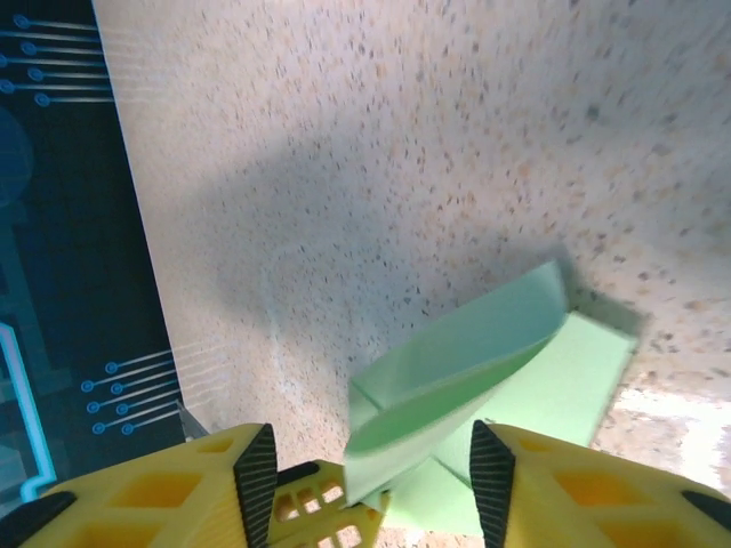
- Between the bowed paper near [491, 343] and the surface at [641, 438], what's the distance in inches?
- roughly 2.0 inches
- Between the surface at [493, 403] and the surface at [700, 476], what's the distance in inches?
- roughly 2.7 inches
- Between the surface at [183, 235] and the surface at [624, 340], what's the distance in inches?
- roughly 19.2 inches
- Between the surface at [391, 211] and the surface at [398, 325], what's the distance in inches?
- roughly 2.2 inches
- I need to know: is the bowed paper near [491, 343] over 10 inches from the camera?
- no
